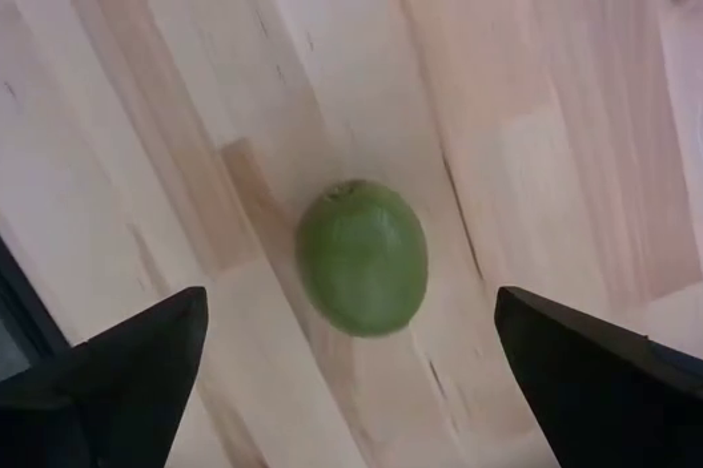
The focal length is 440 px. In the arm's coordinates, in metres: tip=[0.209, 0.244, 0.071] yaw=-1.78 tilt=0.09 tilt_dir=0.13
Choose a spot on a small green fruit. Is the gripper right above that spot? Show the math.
Small green fruit: at (360, 234)
Spot straight below the gripper: (357, 262)
Gap right in the image ≈ 0.000 m
Gap up in the image ≈ 0.008 m
Image right, in the arm's axes = (cos(yaw), sin(yaw)) = (cos(-1.78), sin(-1.78)) = (-0.208, -0.978)
Image up, in the arm's axes = (-sin(yaw), cos(yaw)) = (0.978, -0.208)
Move = gap right * image right + gap up * image up = 0.000 * (-0.208, -0.978) + 0.008 * (0.978, -0.208) = (0.008, -0.002) m
Target = tip + move = (0.209, 0.244) + (0.008, -0.002) = (0.217, 0.242) m
Length of the move = sqrt(0.008^2 + (-0.002)^2) = 0.008 m
Lined up (within 0.02 m)? 0.008 < 0.02, so yes
